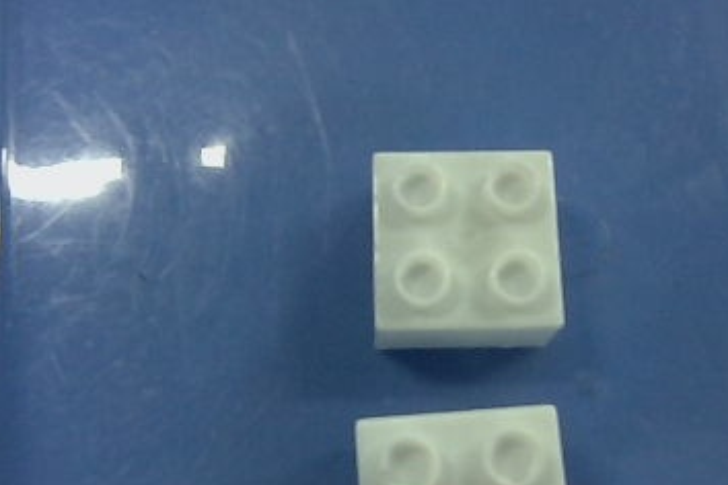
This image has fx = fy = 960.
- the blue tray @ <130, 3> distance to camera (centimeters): 20
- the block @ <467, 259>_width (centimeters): 3
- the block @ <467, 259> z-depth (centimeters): 16
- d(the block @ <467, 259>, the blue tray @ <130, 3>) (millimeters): 92
